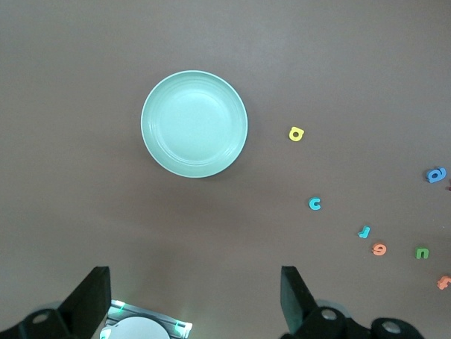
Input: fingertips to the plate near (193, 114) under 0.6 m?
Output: Yes.
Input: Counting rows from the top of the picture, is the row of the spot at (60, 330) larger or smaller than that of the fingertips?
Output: Larger.
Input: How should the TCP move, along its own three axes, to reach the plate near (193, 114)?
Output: 0.031 m to the left, 0.120 m up, 0.394 m forward.
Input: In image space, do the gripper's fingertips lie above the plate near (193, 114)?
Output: No.
